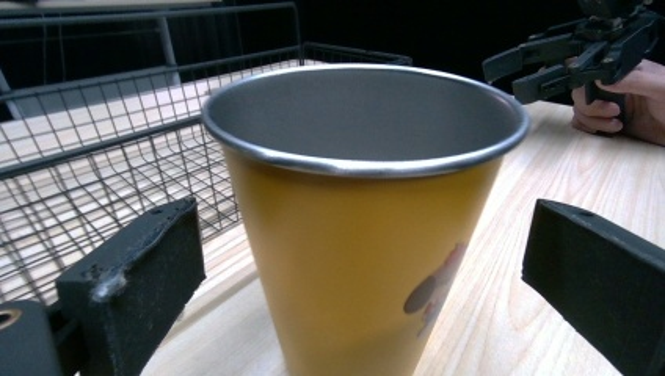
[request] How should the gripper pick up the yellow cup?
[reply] Close the jaws gently on opposite sides of the cup and keep it upright while lifting.
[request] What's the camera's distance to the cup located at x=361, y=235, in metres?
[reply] ~0.072 meters.
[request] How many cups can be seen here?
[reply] One cup
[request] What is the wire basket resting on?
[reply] A light wooden table
